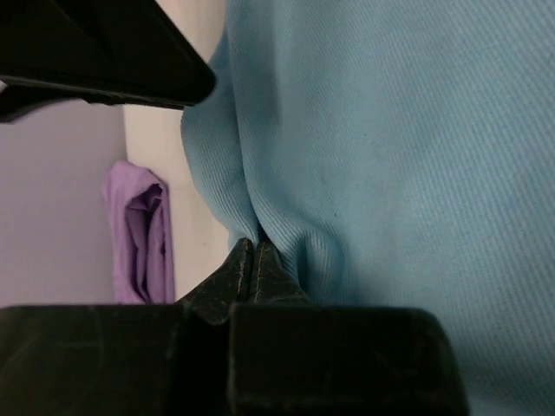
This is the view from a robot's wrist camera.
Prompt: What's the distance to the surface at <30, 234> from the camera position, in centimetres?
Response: Approximately 53.6cm.

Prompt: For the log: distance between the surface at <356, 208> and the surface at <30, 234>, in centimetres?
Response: Approximately 57.9cm.

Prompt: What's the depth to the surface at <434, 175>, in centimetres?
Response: Approximately 10.6cm.

